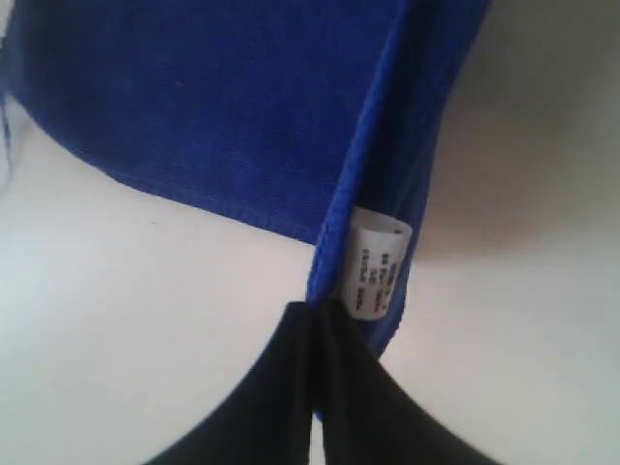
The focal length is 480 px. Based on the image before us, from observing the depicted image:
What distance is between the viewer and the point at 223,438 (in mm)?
65

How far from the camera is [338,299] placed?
11.9 cm

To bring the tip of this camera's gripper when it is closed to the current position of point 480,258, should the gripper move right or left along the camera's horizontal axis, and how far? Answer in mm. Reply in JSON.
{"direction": "right", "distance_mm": 67}

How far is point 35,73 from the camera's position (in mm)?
218

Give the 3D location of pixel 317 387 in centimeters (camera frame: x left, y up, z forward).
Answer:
(-0.2, -3.7, 10.0)

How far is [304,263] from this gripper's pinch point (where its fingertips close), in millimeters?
87

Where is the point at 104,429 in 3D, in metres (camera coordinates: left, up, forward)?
(0.101, -0.108, 0.238)

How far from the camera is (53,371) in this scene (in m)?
0.241

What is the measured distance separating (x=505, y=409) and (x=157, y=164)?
17.9 centimetres

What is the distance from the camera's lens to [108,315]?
231 millimetres

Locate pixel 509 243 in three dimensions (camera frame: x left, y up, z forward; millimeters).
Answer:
(-78, -13, 187)

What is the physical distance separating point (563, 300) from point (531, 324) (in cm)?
1.5

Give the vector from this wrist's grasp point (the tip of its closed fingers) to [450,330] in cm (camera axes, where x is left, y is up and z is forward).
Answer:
(-5.7, -1.7, 7.7)

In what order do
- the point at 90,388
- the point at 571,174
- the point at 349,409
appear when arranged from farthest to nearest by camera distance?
the point at 90,388, the point at 571,174, the point at 349,409

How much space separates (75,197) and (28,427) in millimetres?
126

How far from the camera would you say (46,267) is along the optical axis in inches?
9.28

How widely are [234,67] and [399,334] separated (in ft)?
0.429

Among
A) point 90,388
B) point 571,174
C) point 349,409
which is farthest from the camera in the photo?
point 90,388

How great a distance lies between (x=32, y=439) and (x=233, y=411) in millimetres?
237

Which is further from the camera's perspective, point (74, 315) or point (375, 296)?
point (74, 315)

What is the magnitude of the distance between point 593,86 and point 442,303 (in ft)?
0.322

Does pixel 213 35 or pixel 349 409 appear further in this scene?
pixel 213 35

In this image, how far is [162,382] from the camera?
0.749 feet

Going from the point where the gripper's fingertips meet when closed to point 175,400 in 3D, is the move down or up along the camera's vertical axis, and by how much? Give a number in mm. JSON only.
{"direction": "down", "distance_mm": 58}

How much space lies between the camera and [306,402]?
80 mm

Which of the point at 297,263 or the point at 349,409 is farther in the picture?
the point at 297,263

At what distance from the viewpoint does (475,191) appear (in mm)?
188
